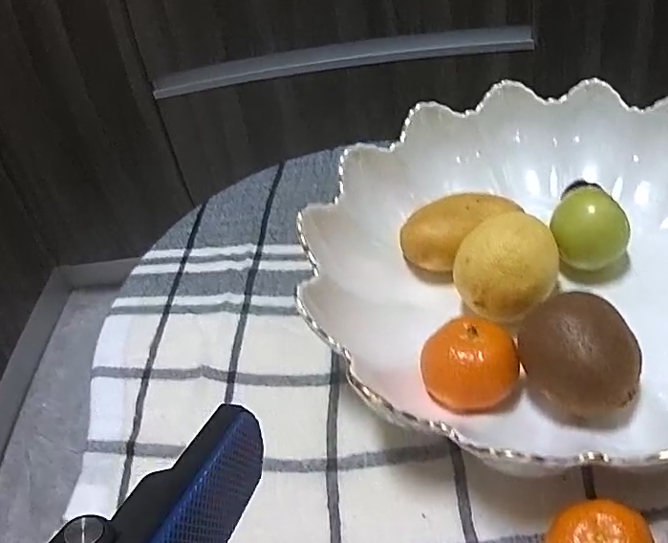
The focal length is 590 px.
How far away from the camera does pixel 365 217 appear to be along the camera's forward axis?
35.3cm

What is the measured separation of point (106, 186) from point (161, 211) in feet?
0.379

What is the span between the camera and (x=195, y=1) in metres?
0.768

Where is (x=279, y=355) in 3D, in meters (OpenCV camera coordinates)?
(-0.033, 0.049, 0.345)

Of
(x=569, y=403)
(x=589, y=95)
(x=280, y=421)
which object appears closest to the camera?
(x=569, y=403)

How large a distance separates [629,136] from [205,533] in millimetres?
367

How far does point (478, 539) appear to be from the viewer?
0.238 metres

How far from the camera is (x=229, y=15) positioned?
781 millimetres

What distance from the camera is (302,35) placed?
0.792m

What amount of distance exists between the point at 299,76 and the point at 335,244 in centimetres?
56.9

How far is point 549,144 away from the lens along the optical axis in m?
0.376

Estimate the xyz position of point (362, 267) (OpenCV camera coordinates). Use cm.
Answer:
(1.6, -0.2, 33.8)

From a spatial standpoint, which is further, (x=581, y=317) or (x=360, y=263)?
(x=360, y=263)

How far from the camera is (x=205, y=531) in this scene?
9.0cm

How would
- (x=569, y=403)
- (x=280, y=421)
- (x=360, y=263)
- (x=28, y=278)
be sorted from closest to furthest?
(x=569, y=403) → (x=280, y=421) → (x=360, y=263) → (x=28, y=278)

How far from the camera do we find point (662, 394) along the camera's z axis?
0.254m

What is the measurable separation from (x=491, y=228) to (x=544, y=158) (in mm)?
118

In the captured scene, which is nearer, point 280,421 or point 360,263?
point 280,421

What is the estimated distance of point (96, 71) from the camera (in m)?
0.851

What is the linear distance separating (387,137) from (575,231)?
0.616 m

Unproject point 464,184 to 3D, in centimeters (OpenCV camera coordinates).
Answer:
(8.6, -5.8, 38.1)

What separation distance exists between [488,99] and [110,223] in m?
0.877

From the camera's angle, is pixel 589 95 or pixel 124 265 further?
pixel 124 265
